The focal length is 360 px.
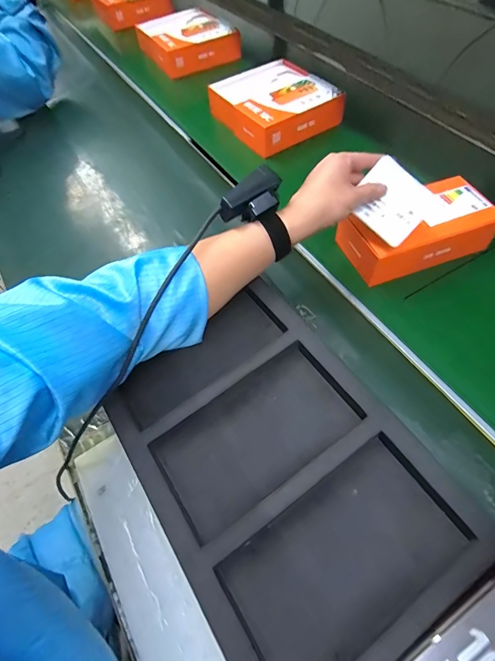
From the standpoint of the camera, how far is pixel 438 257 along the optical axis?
1.577 ft

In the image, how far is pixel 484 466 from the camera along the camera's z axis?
35.1cm

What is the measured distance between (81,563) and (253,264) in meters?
0.406

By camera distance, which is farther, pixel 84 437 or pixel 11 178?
pixel 11 178

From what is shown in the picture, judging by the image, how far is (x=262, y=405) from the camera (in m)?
0.356

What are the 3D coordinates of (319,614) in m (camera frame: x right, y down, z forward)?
(0.053, 0.210, 0.264)

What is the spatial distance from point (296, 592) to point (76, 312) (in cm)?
27.9

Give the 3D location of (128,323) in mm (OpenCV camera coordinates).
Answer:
(-109, -7, 330)

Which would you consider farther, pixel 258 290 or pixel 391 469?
pixel 258 290

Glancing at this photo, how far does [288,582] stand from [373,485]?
4.12 inches

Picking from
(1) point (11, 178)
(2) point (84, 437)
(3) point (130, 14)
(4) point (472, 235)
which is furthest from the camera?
(3) point (130, 14)

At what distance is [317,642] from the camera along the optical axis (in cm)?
25.3

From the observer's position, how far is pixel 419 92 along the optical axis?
2.552ft

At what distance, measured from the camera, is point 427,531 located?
28.3cm

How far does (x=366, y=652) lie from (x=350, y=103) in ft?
4.060

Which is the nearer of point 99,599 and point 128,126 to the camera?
point 99,599

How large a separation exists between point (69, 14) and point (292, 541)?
1631mm

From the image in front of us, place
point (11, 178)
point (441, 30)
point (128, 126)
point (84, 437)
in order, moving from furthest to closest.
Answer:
point (441, 30) > point (128, 126) > point (11, 178) > point (84, 437)

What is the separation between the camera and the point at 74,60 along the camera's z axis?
837 mm

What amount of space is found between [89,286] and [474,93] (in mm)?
1454

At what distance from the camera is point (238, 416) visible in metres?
0.354

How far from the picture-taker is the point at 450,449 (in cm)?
36.5

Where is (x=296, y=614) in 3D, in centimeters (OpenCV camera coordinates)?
(3.6, 21.2, 26.7)
